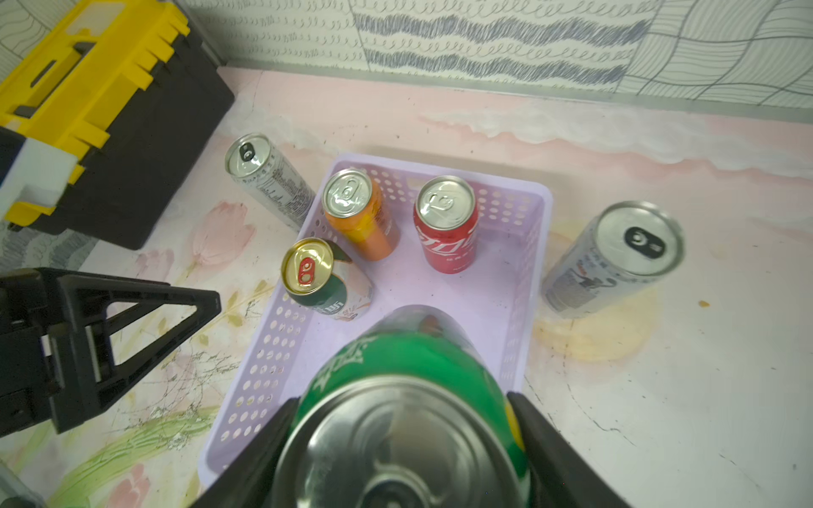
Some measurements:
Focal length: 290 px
Can the hand, opened 80 millimetres, get around the orange can @ (357, 212)? (Y/N) -> Y.
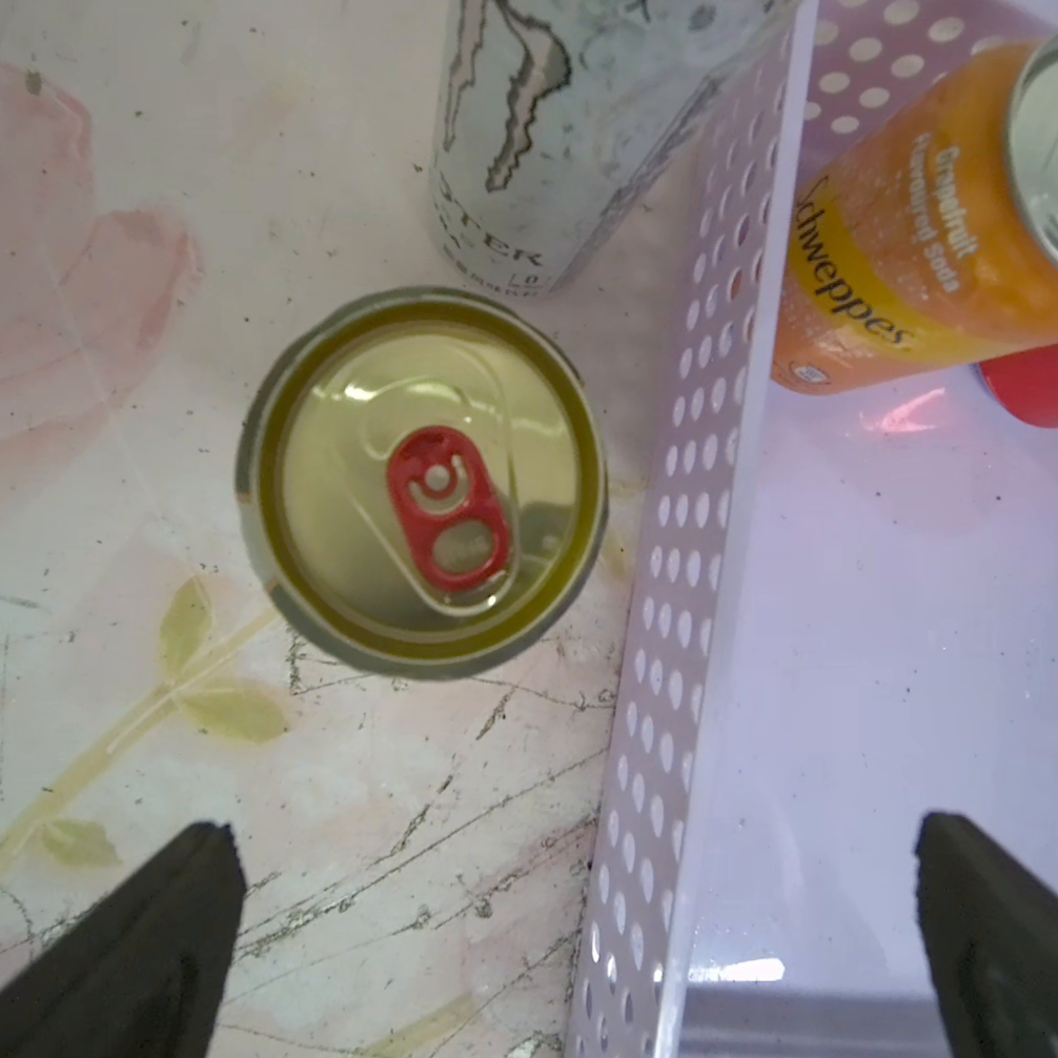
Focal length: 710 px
Can the hand, opened 100 millimetres, get around the gold-topped can @ (424, 490)? (Y/N) -> Y.
